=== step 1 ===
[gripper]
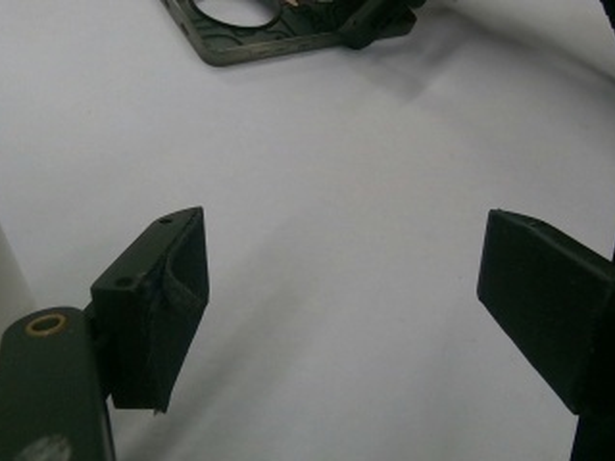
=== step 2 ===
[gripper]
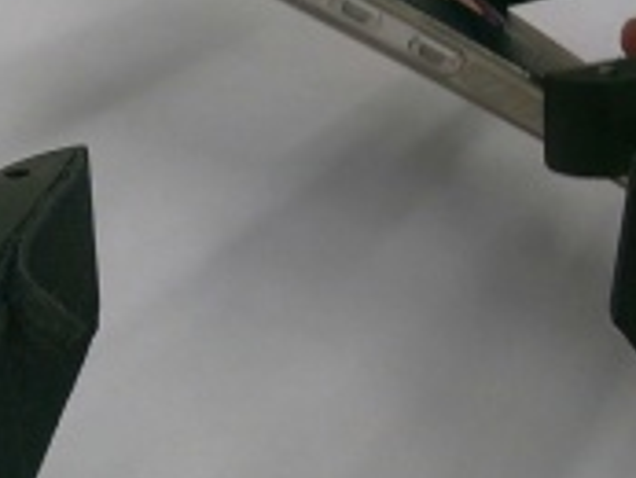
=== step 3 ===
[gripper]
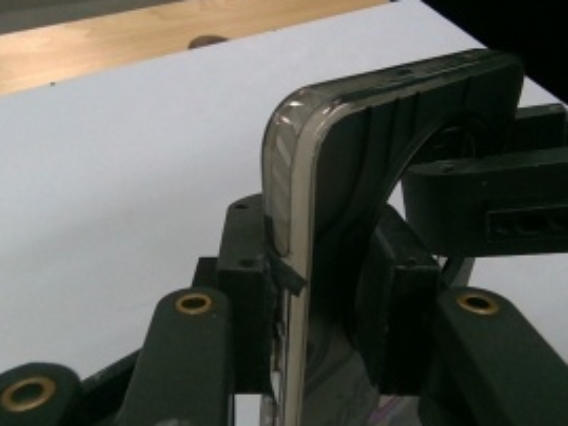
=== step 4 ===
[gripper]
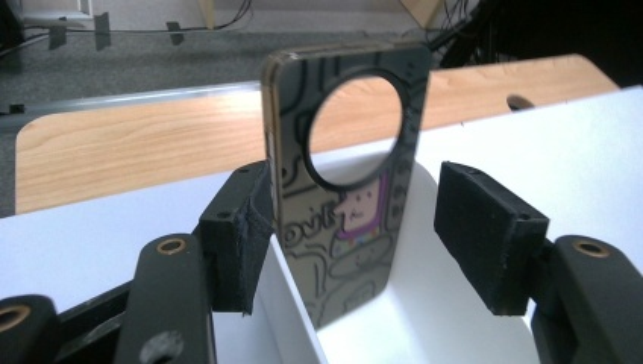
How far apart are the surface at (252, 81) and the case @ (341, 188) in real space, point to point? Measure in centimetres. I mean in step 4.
Around 122.5 centimeters

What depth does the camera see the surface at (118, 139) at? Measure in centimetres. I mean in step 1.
Around 18.0 centimeters

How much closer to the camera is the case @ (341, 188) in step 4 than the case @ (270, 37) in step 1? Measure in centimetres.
8.4 centimeters

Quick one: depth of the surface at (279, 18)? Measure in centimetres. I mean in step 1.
Around 24.5 centimeters

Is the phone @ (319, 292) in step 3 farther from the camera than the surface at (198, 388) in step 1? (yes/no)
No

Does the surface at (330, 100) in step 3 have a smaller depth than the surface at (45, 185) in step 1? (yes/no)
Yes

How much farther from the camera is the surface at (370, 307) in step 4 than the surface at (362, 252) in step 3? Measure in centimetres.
13.5 centimeters

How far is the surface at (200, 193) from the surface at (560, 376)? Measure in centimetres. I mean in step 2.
Around 13.2 centimeters

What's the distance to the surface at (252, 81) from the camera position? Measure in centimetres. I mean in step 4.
Around 127.7 centimeters

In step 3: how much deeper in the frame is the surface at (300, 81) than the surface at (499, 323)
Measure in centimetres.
Around 30.6 centimeters

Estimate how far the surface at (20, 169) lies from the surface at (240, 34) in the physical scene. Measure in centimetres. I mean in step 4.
Around 133.8 centimeters

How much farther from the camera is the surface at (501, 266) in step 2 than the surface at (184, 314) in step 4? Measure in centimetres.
22.1 centimeters

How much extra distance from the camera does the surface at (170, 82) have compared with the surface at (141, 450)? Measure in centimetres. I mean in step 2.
Around 4.7 centimeters

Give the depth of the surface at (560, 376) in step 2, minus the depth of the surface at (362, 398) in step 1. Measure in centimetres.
11.5 centimeters

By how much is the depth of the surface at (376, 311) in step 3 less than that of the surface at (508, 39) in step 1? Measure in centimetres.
25.3 centimeters

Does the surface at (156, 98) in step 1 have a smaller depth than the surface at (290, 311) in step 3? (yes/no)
No

